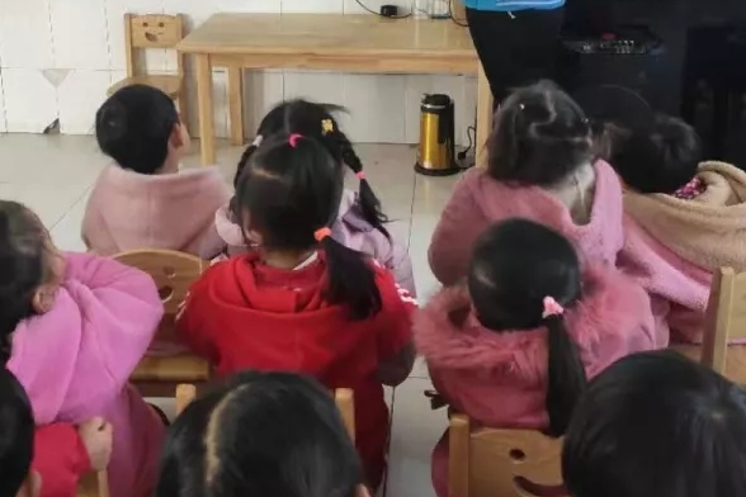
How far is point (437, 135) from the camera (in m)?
3.814
